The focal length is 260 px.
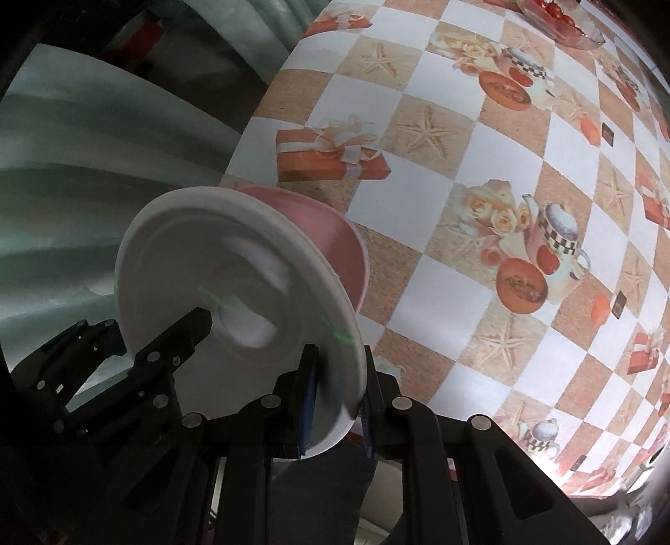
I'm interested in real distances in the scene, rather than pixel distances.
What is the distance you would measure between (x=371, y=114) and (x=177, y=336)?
0.220 m

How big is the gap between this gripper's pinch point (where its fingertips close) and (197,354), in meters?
0.085

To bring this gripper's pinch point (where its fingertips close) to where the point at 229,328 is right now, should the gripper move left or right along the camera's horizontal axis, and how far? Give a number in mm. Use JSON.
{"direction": "left", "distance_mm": 63}

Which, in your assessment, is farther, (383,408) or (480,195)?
(480,195)

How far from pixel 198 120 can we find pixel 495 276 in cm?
54.9

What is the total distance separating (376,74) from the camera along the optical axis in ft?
0.580

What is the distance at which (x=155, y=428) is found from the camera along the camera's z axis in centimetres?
6.7

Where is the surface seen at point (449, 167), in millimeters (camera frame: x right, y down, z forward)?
(92, -96, 181)

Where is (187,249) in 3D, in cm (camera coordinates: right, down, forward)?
(-7.6, -1.9, 11.5)

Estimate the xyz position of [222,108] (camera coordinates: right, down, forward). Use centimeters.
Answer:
(-43.0, -67.1, 73.7)

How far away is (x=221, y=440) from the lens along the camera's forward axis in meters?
0.063

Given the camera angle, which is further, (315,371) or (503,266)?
(503,266)

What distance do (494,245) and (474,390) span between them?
0.134 meters

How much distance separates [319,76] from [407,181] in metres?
0.138

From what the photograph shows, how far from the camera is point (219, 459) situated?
0.207ft

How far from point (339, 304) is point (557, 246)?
216mm

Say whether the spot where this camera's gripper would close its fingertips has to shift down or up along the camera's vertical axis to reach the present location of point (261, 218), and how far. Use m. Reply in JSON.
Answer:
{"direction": "up", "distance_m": 0.058}

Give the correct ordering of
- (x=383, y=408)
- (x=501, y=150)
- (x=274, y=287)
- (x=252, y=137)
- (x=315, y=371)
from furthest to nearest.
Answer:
(x=252, y=137), (x=501, y=150), (x=274, y=287), (x=315, y=371), (x=383, y=408)

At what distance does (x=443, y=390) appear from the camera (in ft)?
0.695

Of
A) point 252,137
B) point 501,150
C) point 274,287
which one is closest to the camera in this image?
point 274,287

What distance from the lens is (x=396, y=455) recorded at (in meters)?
0.066

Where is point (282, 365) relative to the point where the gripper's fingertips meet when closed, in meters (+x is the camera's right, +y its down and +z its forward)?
(-0.031, 0.007, 0.006)

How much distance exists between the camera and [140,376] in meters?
0.087

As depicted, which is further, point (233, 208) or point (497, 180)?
point (497, 180)

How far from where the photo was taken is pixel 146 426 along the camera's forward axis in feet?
0.218

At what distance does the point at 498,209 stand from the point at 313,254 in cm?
18.0

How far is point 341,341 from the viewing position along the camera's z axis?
84 millimetres
